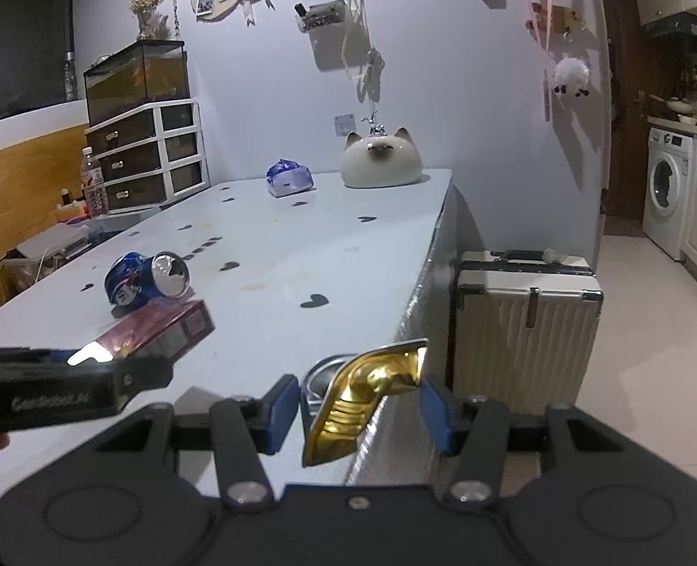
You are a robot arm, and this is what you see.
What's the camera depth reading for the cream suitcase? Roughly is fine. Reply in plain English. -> Somewhere near 31 in.
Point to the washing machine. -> 666,190
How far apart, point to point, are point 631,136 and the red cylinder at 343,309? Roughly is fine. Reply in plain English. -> I can't spot any red cylinder.
